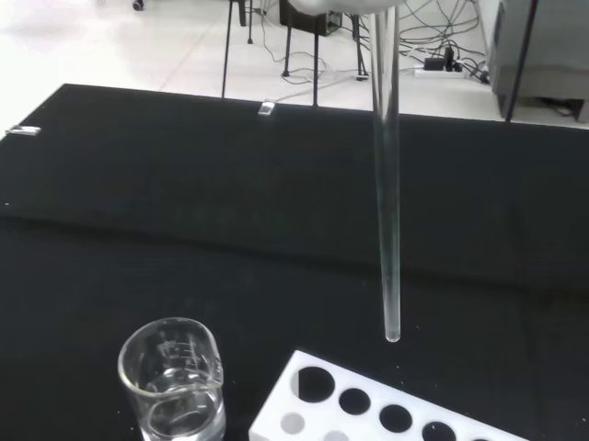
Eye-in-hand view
**Question:** quick check: the rack near 387,413 or pixel 343,181 closer to cam?
**Answer:** The rack near 387,413.

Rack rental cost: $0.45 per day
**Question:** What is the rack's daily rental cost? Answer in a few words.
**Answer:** $0.45 per day

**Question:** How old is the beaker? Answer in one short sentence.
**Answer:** I can't tell its age from the photo.

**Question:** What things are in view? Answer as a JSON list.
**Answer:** ["glass beaker", "clear glass rod or tube", "white rack with holes", "black table covering", "cables", "power strip"]

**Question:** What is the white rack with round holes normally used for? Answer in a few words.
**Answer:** Holding test tubes upright

